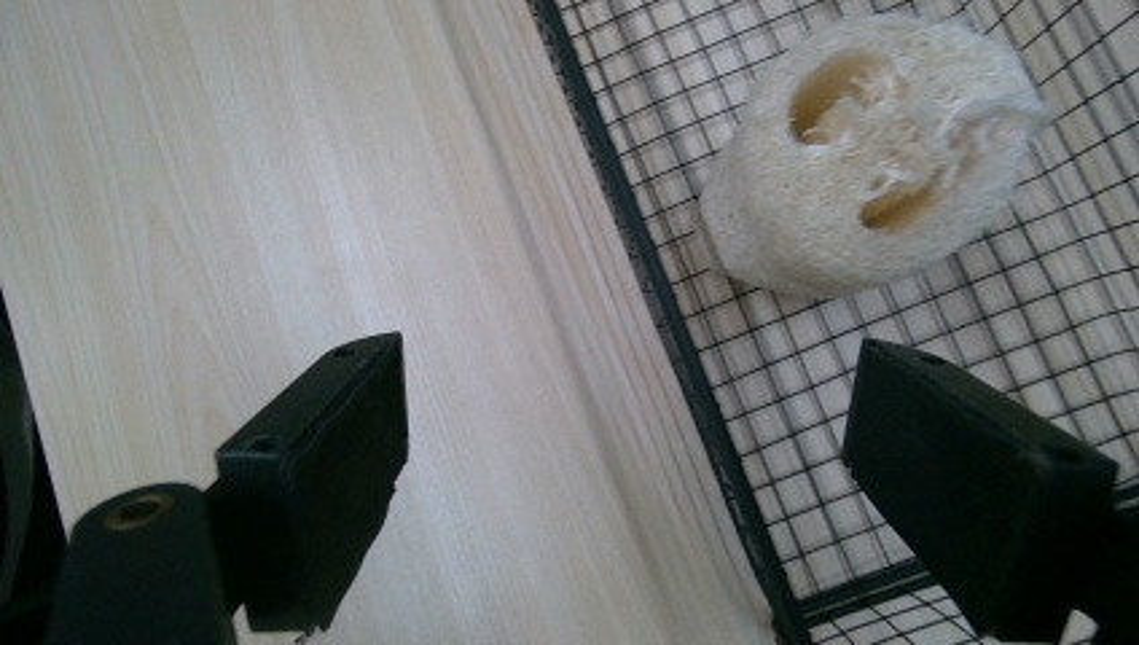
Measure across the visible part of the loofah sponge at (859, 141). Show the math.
Actual size ≈ 6.0 cm
Opposite edges: (803, 39), (927, 266)
Size in the image = √((927 − 803)² + (266 − 39)²) = 259 px
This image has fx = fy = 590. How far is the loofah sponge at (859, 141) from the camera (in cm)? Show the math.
Distance = focal length × actual size / size in the image = 590 × 6.0 / 259 = 13.7 cm
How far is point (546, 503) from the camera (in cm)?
21.1
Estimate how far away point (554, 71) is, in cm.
22.8
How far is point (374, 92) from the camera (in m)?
0.234
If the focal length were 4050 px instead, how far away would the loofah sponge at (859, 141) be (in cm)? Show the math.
Distance = focal length × actual size / size in the image = 4050 × 6.0 / 259 = 93.8 cm
